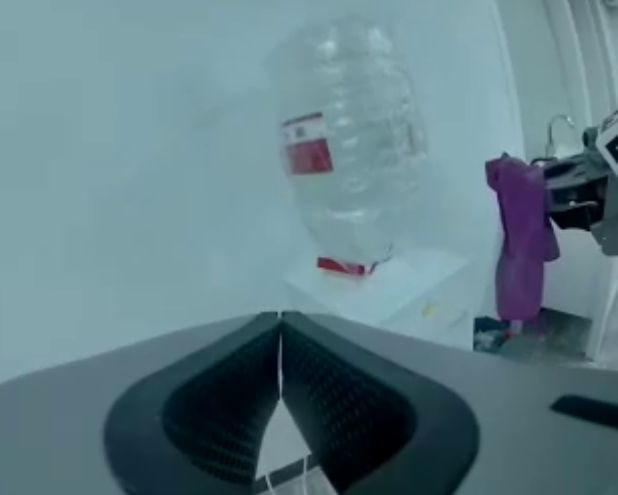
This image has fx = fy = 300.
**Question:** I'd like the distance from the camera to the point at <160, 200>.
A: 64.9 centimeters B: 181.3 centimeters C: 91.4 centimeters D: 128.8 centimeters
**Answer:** A

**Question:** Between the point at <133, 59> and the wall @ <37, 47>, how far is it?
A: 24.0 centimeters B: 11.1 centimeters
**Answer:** A

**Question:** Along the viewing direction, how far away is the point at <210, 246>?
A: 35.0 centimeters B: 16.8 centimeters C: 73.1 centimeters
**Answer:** C

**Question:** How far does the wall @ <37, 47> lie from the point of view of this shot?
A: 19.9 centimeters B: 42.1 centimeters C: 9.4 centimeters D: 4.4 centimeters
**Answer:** B

